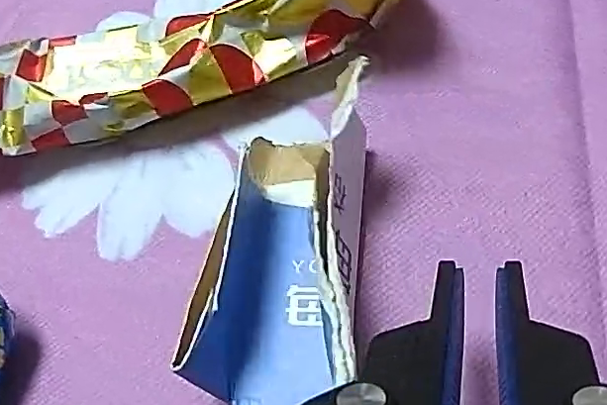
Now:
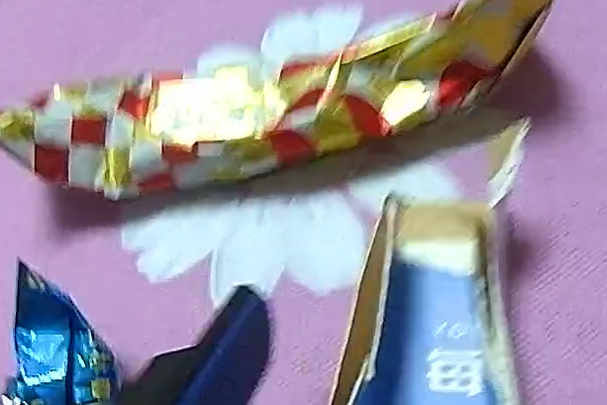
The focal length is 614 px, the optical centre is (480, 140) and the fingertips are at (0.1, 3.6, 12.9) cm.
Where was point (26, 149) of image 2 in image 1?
out of view
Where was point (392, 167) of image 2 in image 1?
[269, 114]
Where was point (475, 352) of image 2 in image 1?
[322, 286]
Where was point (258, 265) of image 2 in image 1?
[139, 214]
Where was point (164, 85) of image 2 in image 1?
[59, 48]
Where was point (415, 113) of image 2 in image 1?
[286, 62]
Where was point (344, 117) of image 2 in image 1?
[214, 69]
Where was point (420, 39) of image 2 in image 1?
out of view
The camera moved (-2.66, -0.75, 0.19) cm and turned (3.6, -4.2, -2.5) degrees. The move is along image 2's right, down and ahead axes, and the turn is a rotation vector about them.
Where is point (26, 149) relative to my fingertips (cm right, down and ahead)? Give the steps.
In image 1: out of view, so can't triangulate
Estimated depth ≈ 15.0 cm
Right of the camera ≈ -13.9 cm
Down from the camera ≈ 0.3 cm
Offset = (right, down, depth) − fingertips = (-13.9, 0.3, 15.0) − (0.1, 3.6, 12.9) = (-14.0, -3.3, 2.1) cm
Would closing now pinch that exact spot? no
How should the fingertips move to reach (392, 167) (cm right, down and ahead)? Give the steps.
In image 1: (269, 114)
Lens distortion: too large to triangulate
Estimated depth ≈ 19.1 cm
Right of the camera = (x − centre x) × depth / focal length = (392 − 480) × 19.1 / 614 = -2.7 cm
Down from the camera = (y − centre y) × depth / focal length = (167 − 140) × 19.1 / 614 = 0.8 cm
Offset = (right, down, depth) − fingertips = (-2.7, 0.8, 19.1) − (0.1, 3.6, 12.9) = (-2.8, -2.8, 6.2) cm
Would closing now pinch that exact spot? no
